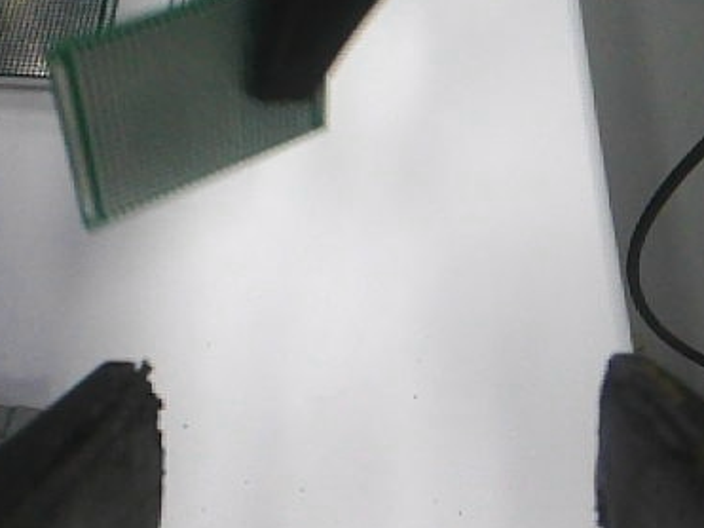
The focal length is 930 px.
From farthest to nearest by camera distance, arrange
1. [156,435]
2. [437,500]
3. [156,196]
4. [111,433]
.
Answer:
[437,500], [156,196], [156,435], [111,433]

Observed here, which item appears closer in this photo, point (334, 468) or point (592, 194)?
point (334, 468)

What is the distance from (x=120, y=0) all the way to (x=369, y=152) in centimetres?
14.2

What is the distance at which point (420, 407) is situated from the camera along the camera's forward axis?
1.144ft

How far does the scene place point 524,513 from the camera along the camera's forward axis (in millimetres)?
332

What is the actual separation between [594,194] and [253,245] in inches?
5.72

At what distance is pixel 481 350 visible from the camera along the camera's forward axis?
14.16 inches

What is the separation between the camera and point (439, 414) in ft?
1.141

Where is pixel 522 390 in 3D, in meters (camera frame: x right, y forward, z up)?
(0.064, 0.353, -0.047)

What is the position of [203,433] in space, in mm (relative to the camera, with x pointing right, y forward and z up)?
(-53, 343, -61)

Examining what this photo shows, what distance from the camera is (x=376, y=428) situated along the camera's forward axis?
0.345 metres

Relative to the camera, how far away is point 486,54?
427 mm

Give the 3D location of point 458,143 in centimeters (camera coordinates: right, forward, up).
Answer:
(4.6, 40.3, 5.2)

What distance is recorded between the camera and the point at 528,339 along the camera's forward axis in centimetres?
36.2

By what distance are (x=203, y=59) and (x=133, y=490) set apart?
14.2cm

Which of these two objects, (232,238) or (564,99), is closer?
(232,238)

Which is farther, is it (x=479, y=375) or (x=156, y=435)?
(x=479, y=375)

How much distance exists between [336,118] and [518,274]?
10.6 cm

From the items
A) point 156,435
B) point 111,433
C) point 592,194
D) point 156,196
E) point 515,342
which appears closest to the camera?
point 111,433

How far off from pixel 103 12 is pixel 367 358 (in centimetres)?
20.8

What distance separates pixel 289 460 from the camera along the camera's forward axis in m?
0.339

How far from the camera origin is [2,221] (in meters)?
0.380
